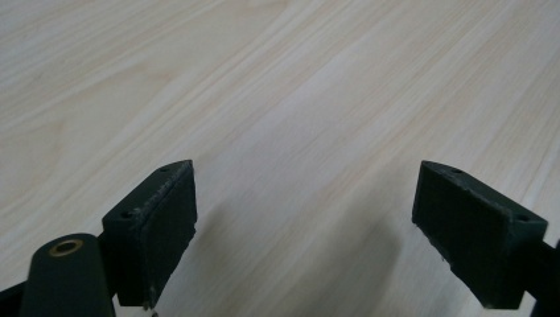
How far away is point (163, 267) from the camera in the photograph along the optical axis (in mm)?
71

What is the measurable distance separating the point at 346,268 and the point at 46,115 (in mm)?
150

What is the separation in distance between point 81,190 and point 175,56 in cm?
7.9

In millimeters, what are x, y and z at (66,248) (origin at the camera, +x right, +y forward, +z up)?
(-46, 61, -19)

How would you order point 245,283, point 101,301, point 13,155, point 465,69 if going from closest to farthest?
point 101,301
point 245,283
point 13,155
point 465,69

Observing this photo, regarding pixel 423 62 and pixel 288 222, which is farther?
pixel 423 62

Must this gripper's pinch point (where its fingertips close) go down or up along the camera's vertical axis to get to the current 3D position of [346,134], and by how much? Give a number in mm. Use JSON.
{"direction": "up", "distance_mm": 19}

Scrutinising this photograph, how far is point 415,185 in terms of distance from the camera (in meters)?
0.120

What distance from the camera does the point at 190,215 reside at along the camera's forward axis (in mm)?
89

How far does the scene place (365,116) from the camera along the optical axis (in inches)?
5.26

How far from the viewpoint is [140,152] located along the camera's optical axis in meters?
0.125

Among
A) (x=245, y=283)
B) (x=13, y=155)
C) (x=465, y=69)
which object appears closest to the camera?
(x=245, y=283)

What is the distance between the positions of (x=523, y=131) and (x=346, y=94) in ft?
0.270

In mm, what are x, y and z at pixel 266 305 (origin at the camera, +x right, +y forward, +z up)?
(-5, 100, -52)

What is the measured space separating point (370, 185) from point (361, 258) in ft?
0.097

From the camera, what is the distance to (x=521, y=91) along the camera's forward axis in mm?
141

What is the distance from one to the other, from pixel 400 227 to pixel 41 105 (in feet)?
0.563

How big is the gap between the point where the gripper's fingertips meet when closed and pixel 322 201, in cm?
1.3

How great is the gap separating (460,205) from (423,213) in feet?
0.050

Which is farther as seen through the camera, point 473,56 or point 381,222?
point 473,56

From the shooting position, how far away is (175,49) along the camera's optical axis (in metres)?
0.152

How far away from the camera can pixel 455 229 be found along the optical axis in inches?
3.01

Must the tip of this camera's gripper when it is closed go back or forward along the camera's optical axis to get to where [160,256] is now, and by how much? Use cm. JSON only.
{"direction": "back", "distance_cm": 4.3}

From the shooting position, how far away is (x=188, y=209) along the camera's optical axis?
8.7 centimetres

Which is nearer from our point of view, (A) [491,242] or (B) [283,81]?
(A) [491,242]

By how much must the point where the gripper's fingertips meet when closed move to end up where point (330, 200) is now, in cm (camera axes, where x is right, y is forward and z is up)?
(1.1, 0.3, -0.9)

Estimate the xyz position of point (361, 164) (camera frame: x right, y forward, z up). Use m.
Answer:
(0.035, 0.123, -0.002)
